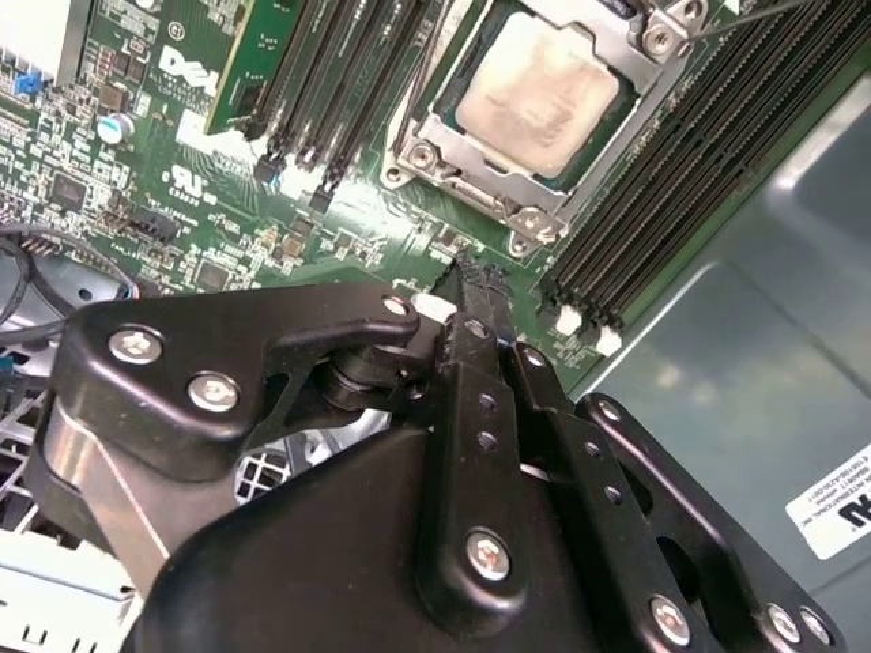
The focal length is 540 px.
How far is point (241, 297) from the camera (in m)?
0.090
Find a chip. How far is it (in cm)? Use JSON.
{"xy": [539, 94], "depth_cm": 17.4}
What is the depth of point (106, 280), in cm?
23.1
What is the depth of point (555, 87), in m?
0.173
